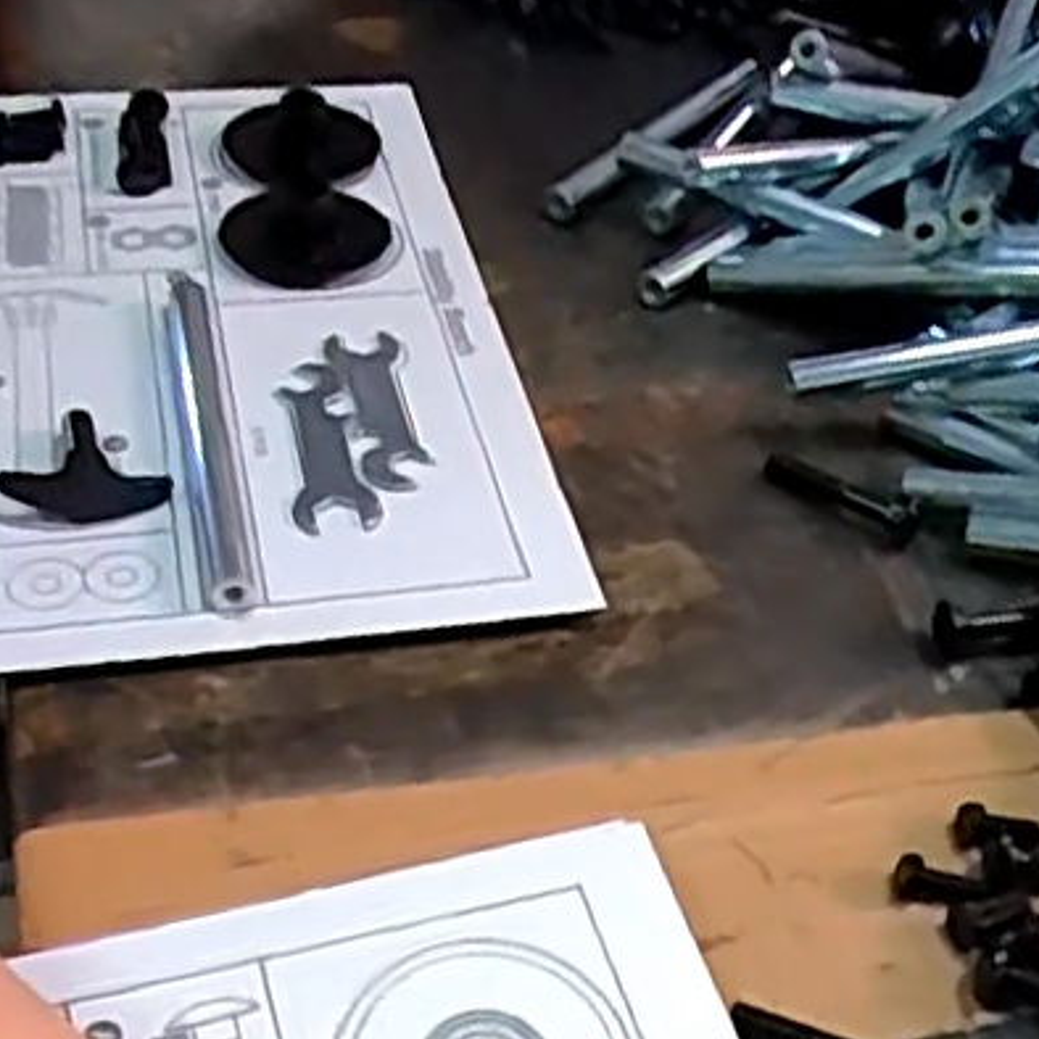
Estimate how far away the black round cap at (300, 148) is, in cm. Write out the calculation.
Opposite edges: (220, 143), (381, 143)
Real span across the view ≈ 7.2 cm
Span in the image = 381 − 220 = 161 px
Focal length ≈ 1580 px
Depth = focal length × real span ÷ span in the image = 1580 × 7.2 ÷ 161 = 70.7 cm
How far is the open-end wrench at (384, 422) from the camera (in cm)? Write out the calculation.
Opposite edges: (342, 339), (384, 492)
Real span across the view ≈ 5.9 cm
Span in the image = √((384 − 342)² + (492 − 339)²) = 159 px
Depth = focal length × real span ÷ span in the image = 1580 × 5.9 ÷ 159 = 58.6 cm
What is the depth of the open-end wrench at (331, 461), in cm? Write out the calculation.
Opposite edges: (303, 368), (318, 534)
Real span across the view ≈ 6.0 cm
Span in the image = √((318 − 303)² + (534 − 368)²) = 167 px
Depth = focal length × real span ÷ span in the image = 1580 × 6.0 ÷ 167 = 56.8 cm
